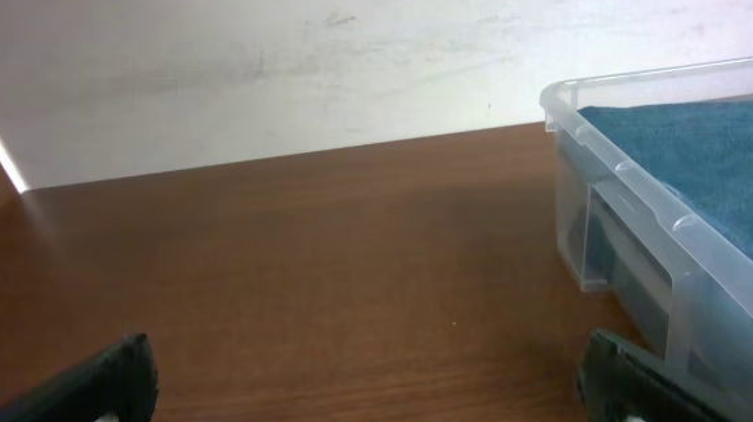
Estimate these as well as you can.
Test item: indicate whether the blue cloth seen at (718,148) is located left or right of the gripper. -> Easy: right.
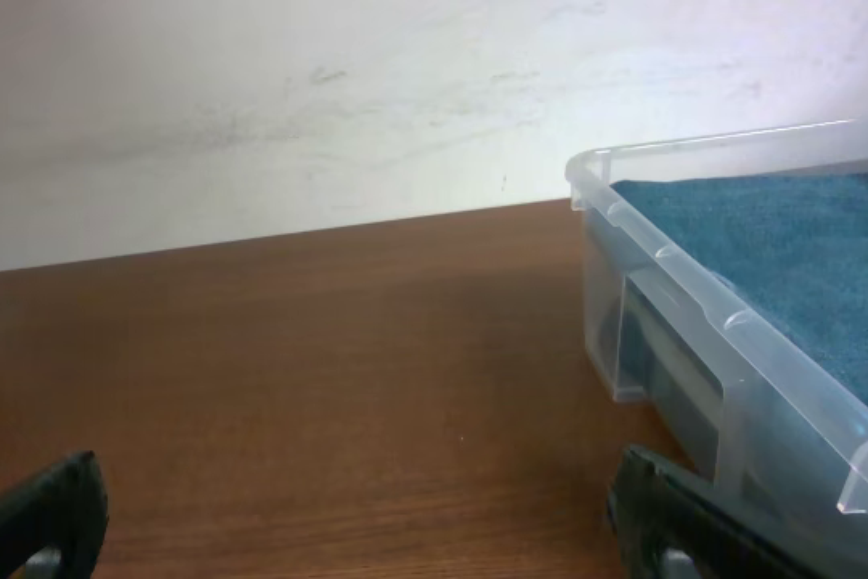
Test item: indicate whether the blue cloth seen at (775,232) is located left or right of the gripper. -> Easy: right.
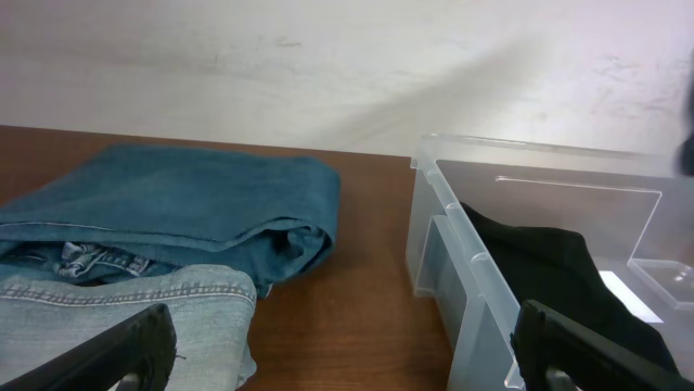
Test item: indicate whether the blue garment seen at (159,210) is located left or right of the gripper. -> Easy: left.
